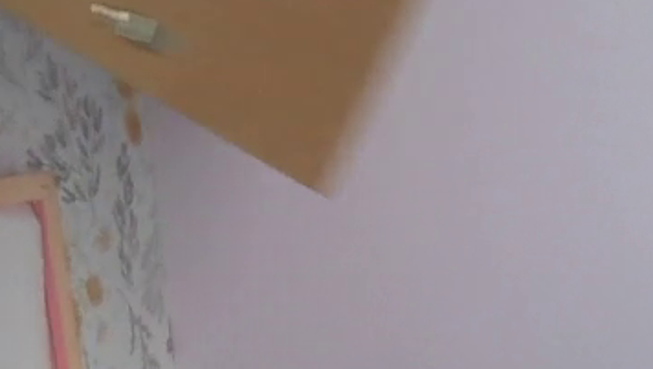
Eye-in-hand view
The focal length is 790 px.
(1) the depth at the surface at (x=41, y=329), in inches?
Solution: 17.7 inches.
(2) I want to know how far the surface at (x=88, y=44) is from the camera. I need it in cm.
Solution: 22.0 centimeters.
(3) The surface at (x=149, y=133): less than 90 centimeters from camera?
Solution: Yes.
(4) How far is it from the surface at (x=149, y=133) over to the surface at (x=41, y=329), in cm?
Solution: 21.8 centimeters.
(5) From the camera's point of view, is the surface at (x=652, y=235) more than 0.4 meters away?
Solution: Yes.
